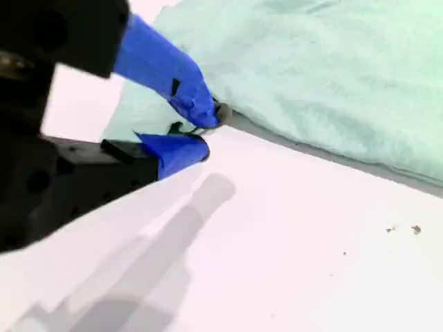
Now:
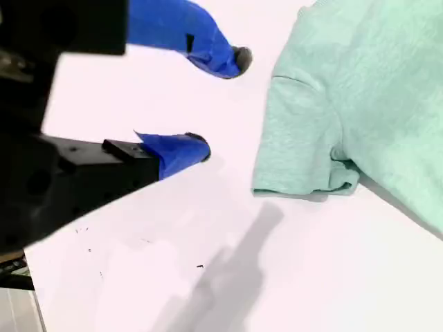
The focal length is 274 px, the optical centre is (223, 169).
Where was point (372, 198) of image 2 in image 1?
[230, 130]
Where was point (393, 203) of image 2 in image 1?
[245, 130]
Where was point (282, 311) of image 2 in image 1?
[139, 238]
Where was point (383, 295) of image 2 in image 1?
[231, 196]
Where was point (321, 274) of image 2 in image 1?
[182, 196]
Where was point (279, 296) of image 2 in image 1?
[140, 226]
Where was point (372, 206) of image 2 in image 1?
[230, 136]
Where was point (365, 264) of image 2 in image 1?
[219, 177]
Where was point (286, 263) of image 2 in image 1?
[153, 196]
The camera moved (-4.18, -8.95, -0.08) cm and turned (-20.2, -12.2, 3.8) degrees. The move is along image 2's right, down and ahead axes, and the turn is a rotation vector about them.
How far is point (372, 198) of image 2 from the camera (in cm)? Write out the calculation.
In image 1: (230, 130)
Lens distortion: small
With the camera's turn undone = (230, 130) rotated by (20.2, 12.2, -3.8) degrees = (288, 16)
Shift in y = 16 − 198 = -182 px
Pixels from centre = 16 − 169 = -153 px
Depth = (focal length × move down − pixels from centre × move ahead) / shift = (274 × (-8.95) − (-153) × (-0.08)) / (-182) = (-2452.3 − 12.24) / (-182) = -2464.54 / (-182) = 13.5 cm
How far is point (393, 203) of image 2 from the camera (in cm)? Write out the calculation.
In image 1: (245, 130)
Lens distortion: small
With the camera's turn undone = (245, 130) rotated by (20.2, 12.2, -3.8) degrees = (306, 13)
Shift in y = 13 − 203 = -190 px
Pixels from centre = 13 − 169 = -156 px
Depth = (focal length × move down − pixels from centre × move ahead) / shift = (274 × (-8.95) − (-156) × (-0.08)) / (-190) = (-2452.3 − 12.48) / (-190) = -2464.78 / (-190) = 13.0 cm
